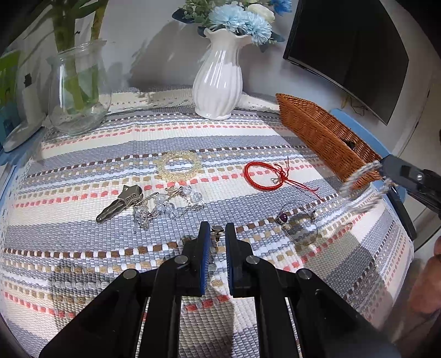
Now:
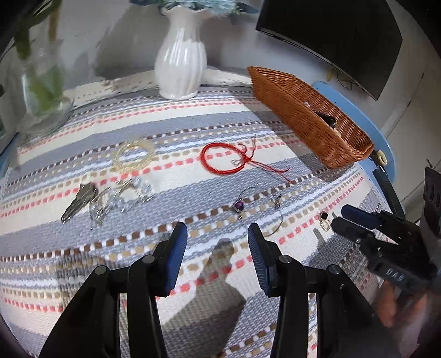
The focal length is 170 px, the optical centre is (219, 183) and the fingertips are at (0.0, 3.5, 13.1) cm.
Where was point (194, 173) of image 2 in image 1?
[240, 188]
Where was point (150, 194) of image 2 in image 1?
[200, 203]
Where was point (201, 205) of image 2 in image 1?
[249, 216]
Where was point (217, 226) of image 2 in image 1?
[265, 235]
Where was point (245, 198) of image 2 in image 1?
[286, 212]
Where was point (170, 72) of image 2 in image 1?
[210, 92]
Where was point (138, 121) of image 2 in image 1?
[179, 135]
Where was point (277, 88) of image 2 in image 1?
[304, 115]
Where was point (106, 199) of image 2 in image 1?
[152, 204]
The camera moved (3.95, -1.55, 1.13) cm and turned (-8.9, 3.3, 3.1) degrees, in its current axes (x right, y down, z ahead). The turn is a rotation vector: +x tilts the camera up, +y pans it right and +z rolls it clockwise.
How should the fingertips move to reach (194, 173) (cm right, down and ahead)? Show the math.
Match in image 1: (240, 188)
Lens distortion: small
Corrected for the turn = (240, 188) rotated by (8.9, -3.3, -3.1) degrees = (230, 161)
Shift in x = 230 - 194 = 36 px
Pixels from centre = 230 - 219 = 11 px
Depth = (focal length * move right - pixels from centre * move ahead) / shift = (170 * 3.95 - 11 * 1.13) / 36 = (671.5 - 12.43) / 36 = 659.07 / 36 = 18.3 cm
Right of the camera = (x - centre x) * depth / focal length = (194 - 219) * 18.3 / 170 = -2.7 cm
Down from the camera = (y - centre y) * depth / focal length = (173 - 183) * 18.3 / 170 = -1.1 cm
Offset = (right, down, depth) - fingertips = (-2.7, -1.1, 18.3) - (0.0, 3.5, 13.1) = (-2.7, -4.6, 5.2) cm
Is that point where the fingertips would close? no
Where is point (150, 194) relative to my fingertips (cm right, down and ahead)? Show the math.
Match in image 1: (200, 203)
Lens distortion: too large to triangulate
Estimated depth ~ 15.7 cm
Right of the camera ~ -6.8 cm
Down from the camera ~ 1.0 cm
Offset = (right, down, depth) - fingertips = (-6.8, 1.0, 15.7) - (0.0, 3.5, 13.1) = (-6.8, -2.5, 2.6) cm
Is that point where the fingertips would close? no
